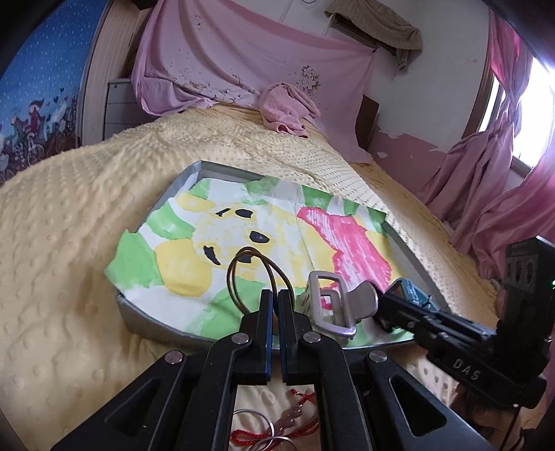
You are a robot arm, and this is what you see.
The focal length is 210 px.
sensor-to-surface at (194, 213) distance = 225 millimetres
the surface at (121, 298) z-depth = 90 millimetres
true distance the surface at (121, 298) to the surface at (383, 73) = 2086 millimetres
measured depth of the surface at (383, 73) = 1199 millimetres
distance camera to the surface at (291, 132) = 887 millimetres
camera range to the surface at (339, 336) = 130 millimetres
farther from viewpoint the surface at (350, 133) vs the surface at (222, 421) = the surface at (350, 133)
